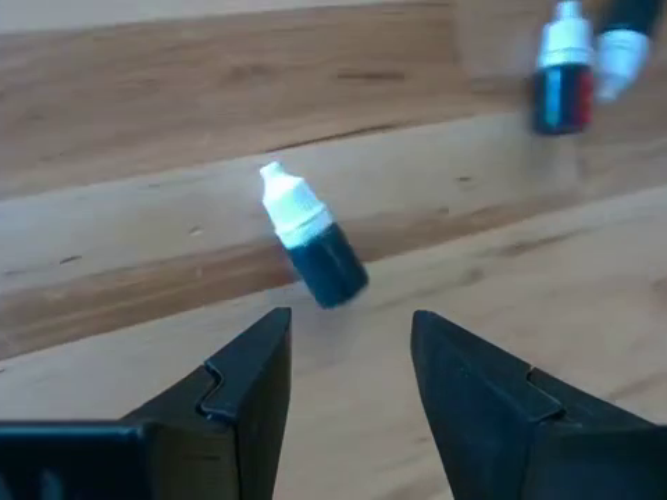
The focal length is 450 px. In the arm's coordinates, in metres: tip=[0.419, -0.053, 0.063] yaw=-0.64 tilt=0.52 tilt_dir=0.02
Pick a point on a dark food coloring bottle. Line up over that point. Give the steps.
Dark food coloring bottle: pixel (330, 265)
Going straight down, the gripper lands at: (289, 303)
Offset right in the image ≈ 0.008 m
Offset up in the image ≈ 0.013 m
Image right, in the arm's axes = (cos(yaw), sin(yaw)) = (cos(-0.64), sin(-0.64)) = (0.802, -0.597)
Image up, in the arm's axes = (-sin(yaw), cos(yaw)) = (0.597, 0.802)
Move = offset right × image right + offset up × image up = 0.008 × (0.802, -0.597) + 0.013 × (0.597, 0.802) = (0.014, 0.006) m
Target = tip + move = (0.419, -0.053) + (0.014, 0.006) = (0.433, -0.047) m
Length of the move = √(0.014² + 0.006²) = 0.015 m
Lined up before the move (within 0.02 m)? 0.015 < 0.02, so yes
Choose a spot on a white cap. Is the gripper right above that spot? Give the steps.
White cap: pixel (298, 213)
Going straight down, the gripper lands at: (289, 303)
Offset right in the image ≈ -0.003 m
Offset up in the image ≈ 0.030 m
Image right, in the arm's axes = (cos(yaw), sin(yaw)) = (cos(-0.64), sin(-0.64)) = (0.802, -0.597)
Image up, in the arm's axes = (-sin(yaw), cos(yaw)) = (0.597, 0.802)
Move = offset right × image right + offset up × image up = -0.003 × (0.802, -0.597) + 0.030 × (0.597, 0.802) = (0.016, 0.026) m
Target = tip + move = (0.419, -0.053) + (0.016, 0.026) = (0.435, -0.027) m
Length of the move = √(0.016² + 0.026²) = 0.031 m
Lined up (within 0.02 m)? 0.031 ≥ 0.02, so no
